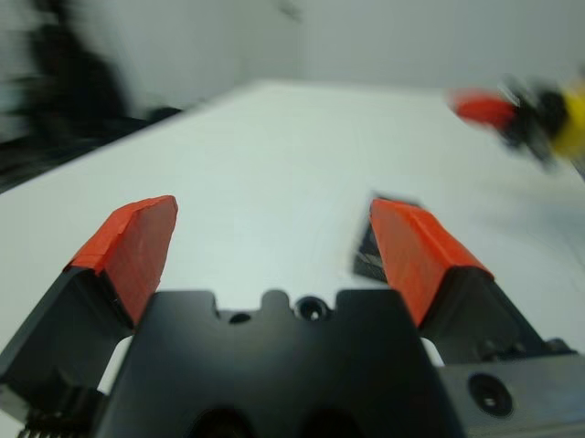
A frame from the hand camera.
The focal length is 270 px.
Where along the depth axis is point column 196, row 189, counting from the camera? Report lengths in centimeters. 42.2 cm
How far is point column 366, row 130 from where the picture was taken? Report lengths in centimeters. 63.1 cm
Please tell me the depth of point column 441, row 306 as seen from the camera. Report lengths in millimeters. 79 mm
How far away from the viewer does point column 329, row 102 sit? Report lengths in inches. 33.0 in
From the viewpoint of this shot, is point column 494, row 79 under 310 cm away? Yes
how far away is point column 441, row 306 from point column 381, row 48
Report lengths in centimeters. 193.6 cm
